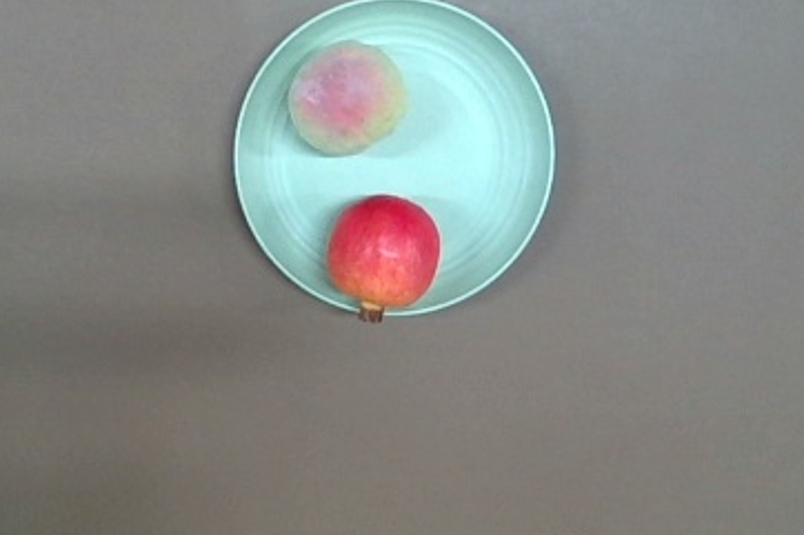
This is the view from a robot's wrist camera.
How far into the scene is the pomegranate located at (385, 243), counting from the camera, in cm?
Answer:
About 56cm from the camera.
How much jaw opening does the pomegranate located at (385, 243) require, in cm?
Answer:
It measures about 8cm.
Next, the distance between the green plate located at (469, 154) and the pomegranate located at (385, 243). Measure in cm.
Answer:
I'd say 10cm.
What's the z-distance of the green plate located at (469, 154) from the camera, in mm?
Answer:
It's about 617mm away.
